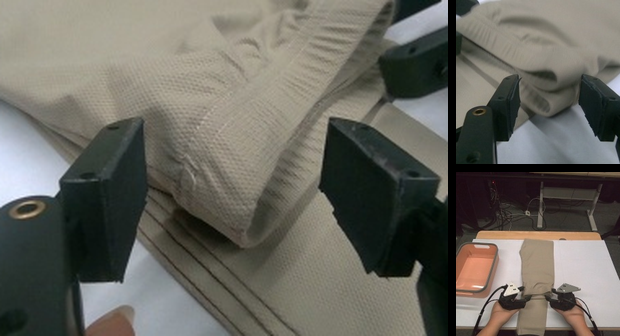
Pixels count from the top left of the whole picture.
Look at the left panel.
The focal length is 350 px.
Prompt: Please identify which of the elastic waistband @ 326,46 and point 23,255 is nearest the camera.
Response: point 23,255

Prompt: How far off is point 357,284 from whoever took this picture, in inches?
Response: 4.6

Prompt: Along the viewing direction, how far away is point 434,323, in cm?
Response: 6.5

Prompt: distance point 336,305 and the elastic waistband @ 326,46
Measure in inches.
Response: 3.6

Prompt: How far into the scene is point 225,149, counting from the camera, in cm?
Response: 9.8

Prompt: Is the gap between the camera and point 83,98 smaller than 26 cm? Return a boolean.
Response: True

